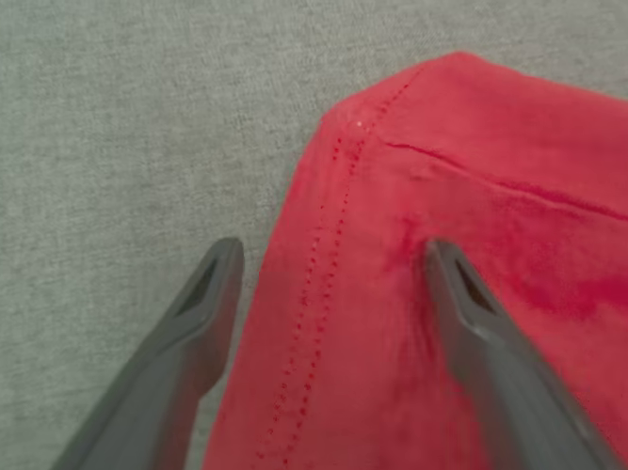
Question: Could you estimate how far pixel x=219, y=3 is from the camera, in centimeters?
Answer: 13.8 centimeters

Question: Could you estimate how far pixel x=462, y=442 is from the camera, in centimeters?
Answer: 9.6 centimeters

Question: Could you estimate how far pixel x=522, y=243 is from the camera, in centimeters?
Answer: 11.5 centimeters

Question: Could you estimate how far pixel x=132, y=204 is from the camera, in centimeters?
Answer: 11.2 centimeters

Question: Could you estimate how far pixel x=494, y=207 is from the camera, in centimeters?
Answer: 11.8 centimeters

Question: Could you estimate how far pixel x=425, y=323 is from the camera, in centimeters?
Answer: 10.6 centimeters

